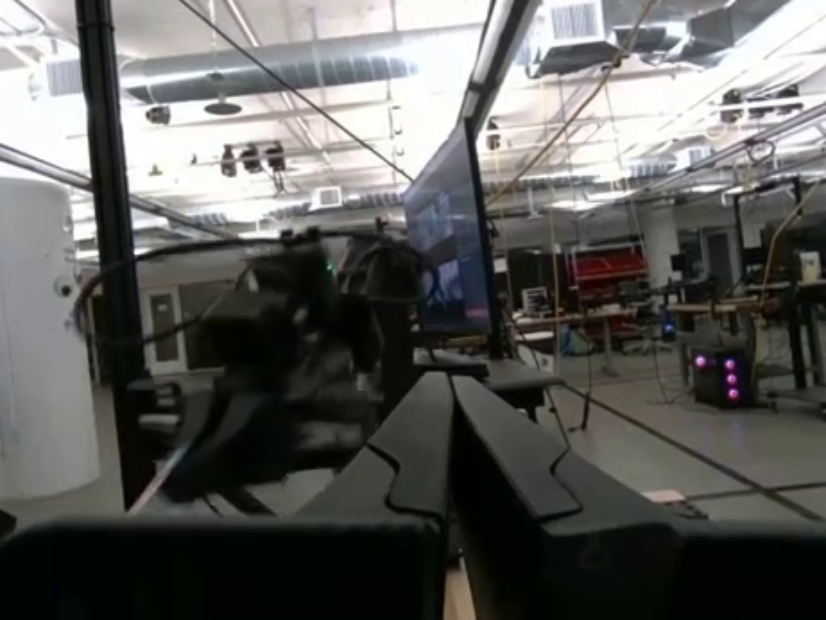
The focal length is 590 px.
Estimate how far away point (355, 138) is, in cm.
476.3
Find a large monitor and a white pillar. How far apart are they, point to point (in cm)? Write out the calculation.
Large monitor: at (445, 192), depth ~ 133.4 cm
White pillar: at (656, 217), depth ~ 533.3 cm
Difference in the image plane ~ 233.8 cm
Depth difference = 533.3 - 133.4 = 399.9 cm
Total distance = sqrt(difference in the image plane**2 + depth difference**2) = sqrt(233.8**2 + 399.9**2) = 463.2 cm
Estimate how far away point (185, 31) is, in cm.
353.2
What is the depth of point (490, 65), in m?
2.946
